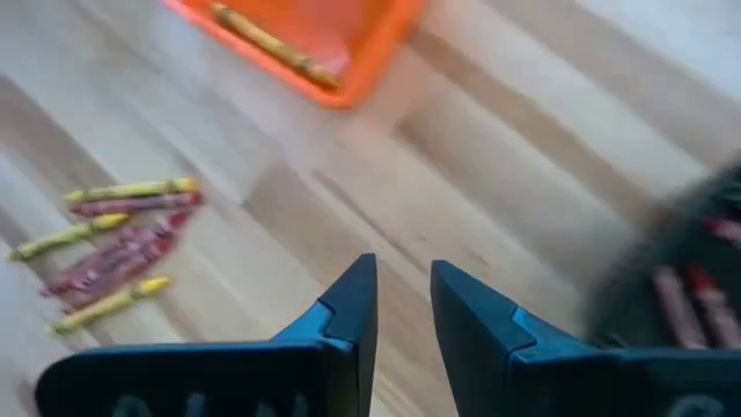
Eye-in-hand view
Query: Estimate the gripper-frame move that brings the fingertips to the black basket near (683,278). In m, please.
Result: right by 0.141, down by 0.041 and forward by 0.065
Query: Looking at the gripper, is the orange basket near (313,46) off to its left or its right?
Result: left
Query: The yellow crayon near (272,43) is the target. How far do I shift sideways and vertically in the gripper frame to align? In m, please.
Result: left by 0.072 and up by 0.070
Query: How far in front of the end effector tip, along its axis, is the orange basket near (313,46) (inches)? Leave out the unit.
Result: 5.7
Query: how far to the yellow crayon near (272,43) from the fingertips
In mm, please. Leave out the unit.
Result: 175
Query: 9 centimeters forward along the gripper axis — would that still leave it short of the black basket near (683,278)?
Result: no
